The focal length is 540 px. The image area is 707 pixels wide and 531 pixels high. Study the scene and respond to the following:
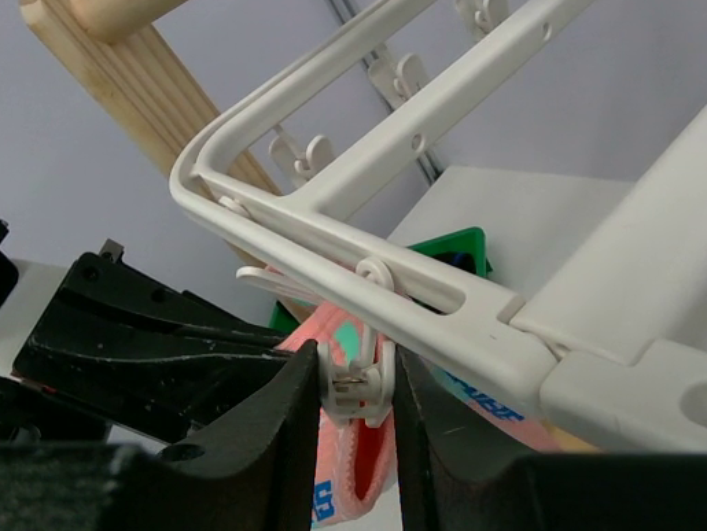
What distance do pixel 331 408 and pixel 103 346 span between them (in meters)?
0.126

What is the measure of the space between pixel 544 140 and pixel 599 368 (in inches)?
32.44

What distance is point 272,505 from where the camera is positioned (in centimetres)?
7.0

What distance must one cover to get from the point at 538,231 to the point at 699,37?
0.308 metres

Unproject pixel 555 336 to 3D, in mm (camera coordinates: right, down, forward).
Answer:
(36, 13, 94)

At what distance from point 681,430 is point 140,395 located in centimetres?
21.3

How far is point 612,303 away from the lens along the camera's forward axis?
9.5 cm

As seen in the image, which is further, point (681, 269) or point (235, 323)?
point (235, 323)

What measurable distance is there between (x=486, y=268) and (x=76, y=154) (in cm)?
57.2

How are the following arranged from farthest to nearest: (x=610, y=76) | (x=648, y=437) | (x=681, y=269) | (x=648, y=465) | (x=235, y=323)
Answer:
1. (x=610, y=76)
2. (x=235, y=323)
3. (x=681, y=269)
4. (x=648, y=437)
5. (x=648, y=465)

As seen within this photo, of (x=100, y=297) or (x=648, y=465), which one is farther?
(x=100, y=297)

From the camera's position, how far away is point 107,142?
72.2 cm

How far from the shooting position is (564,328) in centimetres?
9.5

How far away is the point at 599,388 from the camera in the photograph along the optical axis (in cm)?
8.4

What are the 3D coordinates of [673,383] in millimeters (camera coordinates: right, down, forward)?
(49, 18, 79)

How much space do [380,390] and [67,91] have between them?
2.281ft

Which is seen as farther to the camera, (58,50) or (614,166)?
(614,166)

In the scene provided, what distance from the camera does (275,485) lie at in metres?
0.072

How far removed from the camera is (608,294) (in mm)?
97

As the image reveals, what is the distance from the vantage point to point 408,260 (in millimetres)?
128

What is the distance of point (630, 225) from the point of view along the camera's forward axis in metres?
0.106

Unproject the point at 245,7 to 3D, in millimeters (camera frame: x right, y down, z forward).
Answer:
(-158, -377, 800)

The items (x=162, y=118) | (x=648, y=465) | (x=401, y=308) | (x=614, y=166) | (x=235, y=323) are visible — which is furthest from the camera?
(x=614, y=166)
